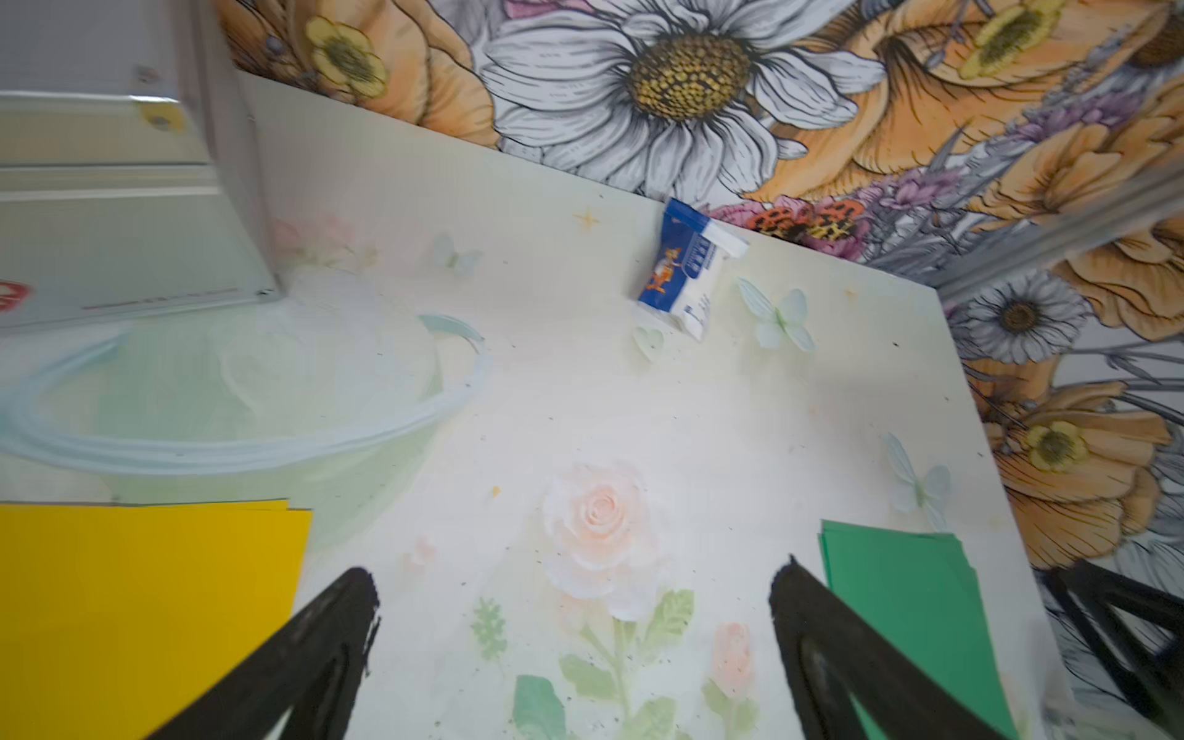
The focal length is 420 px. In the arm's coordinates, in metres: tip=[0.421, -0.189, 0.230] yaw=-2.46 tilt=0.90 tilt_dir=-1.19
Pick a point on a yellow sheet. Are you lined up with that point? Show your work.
Yellow sheet: at (145, 594)
Going straight down, the gripper lands at: (469, 553)
Gap right in the image ≈ -0.171 m
Gap up in the image ≈ -0.017 m
Image right, in the arm's axes = (cos(yaw), sin(yaw)) = (cos(-2.46), sin(-2.46)) = (-0.777, -0.630)
Image up, in the arm's axes = (-sin(yaw), cos(yaw)) = (0.630, -0.777)
Move = gap right · image right + gap up · image up = -0.171 · (-0.777, -0.630) + (-0.017) · (0.630, -0.777) = (0.122, 0.121) m
Goal = tip + move = (0.421, -0.189) + (0.122, 0.121) = (0.543, -0.068) m
Length of the move = √(0.122² + 0.121²) = 0.172 m
Lined up (within 0.02 m)? 0.172 ≥ 0.02, so no
